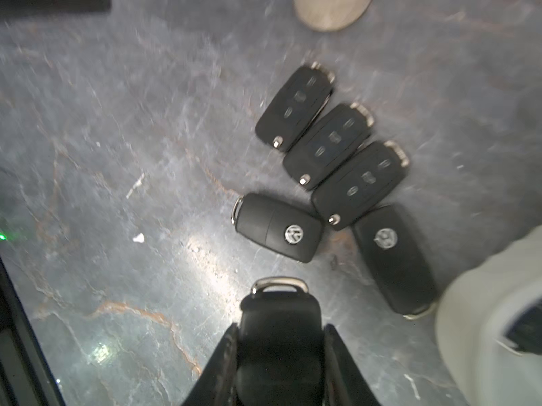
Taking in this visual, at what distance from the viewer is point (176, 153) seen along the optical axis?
0.204 meters

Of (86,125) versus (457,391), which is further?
(86,125)

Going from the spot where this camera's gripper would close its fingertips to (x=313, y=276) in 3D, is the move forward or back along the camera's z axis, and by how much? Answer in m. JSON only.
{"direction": "forward", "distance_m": 0.073}

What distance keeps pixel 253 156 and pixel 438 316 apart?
165 millimetres

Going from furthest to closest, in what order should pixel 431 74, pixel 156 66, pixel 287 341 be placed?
pixel 156 66, pixel 431 74, pixel 287 341

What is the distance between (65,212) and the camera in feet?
0.740

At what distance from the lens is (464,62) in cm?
15.8

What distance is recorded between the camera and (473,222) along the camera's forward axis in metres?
0.148

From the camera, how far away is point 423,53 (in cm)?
16.5

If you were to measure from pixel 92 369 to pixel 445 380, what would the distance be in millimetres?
276

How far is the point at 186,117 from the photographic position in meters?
0.205

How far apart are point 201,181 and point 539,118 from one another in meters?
0.246

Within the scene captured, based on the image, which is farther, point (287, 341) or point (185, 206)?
point (185, 206)

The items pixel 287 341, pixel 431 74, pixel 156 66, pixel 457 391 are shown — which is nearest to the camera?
pixel 287 341

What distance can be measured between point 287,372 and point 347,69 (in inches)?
7.46

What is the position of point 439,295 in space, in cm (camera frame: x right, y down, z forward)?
(11.3, 5.8, 14.8)

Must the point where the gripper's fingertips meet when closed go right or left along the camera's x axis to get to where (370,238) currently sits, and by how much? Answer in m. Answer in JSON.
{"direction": "right", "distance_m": 0.061}

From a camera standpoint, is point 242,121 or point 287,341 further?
point 242,121

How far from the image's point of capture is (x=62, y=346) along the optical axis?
213 millimetres

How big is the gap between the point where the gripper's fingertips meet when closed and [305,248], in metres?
0.067

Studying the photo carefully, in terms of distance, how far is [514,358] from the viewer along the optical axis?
136 mm

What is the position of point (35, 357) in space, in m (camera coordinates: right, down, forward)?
(-0.216, 0.132, 0.217)

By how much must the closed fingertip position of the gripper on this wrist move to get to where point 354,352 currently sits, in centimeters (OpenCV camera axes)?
(5.5, 4.7, 6.3)

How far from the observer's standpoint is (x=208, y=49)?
0.676ft

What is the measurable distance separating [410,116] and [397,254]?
9.4cm

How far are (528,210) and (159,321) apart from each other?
11.02 inches

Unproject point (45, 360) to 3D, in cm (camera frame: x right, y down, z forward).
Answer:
(-20.5, 13.4, 21.5)
